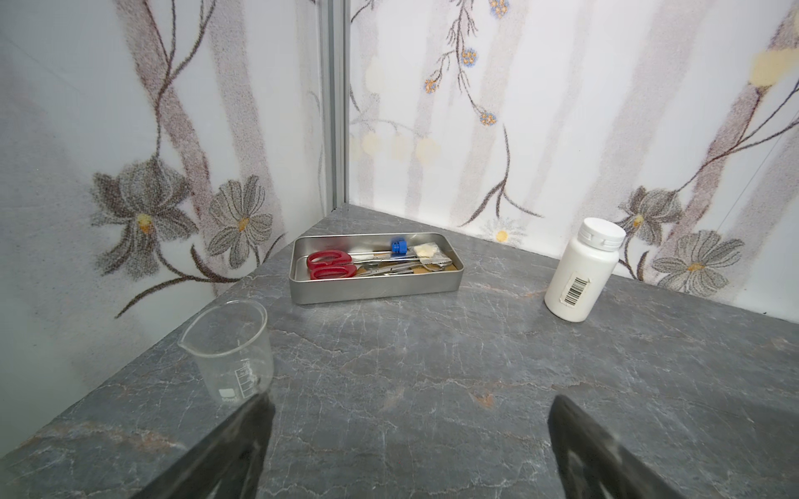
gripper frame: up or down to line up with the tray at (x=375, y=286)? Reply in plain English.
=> In the tool frame, pointing straight at the tray at (x=375, y=286) requires the gripper to move down.
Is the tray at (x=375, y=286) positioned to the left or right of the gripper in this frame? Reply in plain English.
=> For alignment with the tray at (x=375, y=286), the direction of travel is left.
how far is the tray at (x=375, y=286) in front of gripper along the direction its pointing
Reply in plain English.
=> Along where the gripper points, the separation between its tips and the tray at (x=375, y=286) is 0.198 m.
